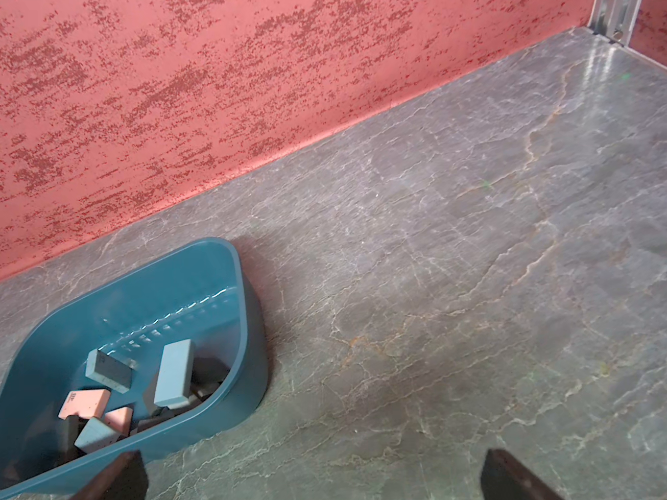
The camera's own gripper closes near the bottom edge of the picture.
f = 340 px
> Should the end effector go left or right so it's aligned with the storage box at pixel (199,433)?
Left, as far as I can tell.
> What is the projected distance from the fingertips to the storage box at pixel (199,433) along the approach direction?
About 4.6 in, forward only.
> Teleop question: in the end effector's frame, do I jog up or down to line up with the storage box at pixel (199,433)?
It's down in the gripper's frame.
